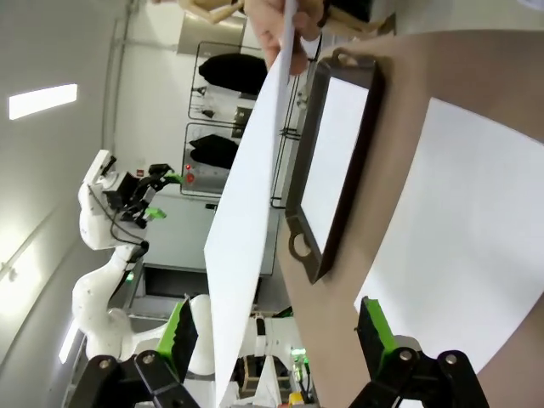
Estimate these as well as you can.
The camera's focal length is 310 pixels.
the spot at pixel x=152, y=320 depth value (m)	3.8
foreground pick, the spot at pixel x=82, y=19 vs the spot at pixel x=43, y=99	spot at pixel x=43, y=99
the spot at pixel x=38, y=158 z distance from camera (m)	2.2
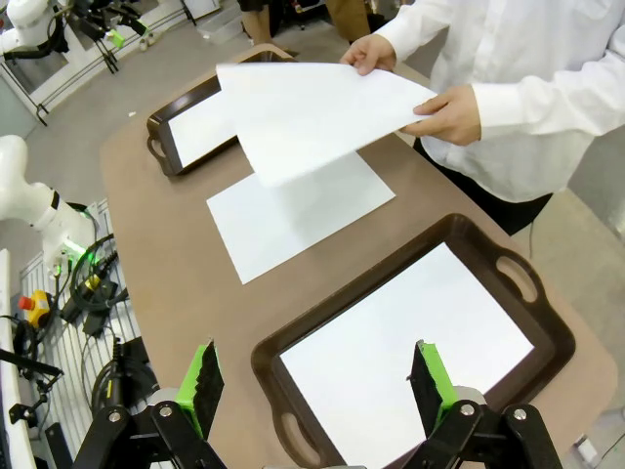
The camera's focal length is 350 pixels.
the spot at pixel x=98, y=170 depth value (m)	2.3
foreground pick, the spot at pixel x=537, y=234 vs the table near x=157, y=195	table near x=157, y=195
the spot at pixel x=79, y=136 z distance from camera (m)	2.7
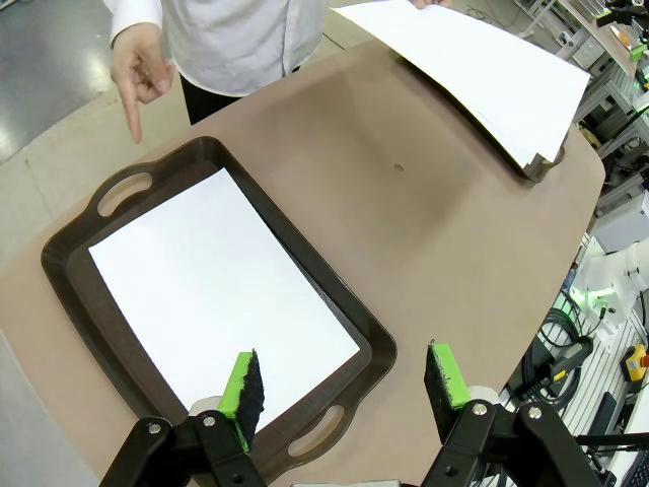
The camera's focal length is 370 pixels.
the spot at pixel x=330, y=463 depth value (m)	0.4
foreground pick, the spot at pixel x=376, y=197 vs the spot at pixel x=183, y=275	spot at pixel x=183, y=275
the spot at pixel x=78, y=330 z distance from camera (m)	0.3
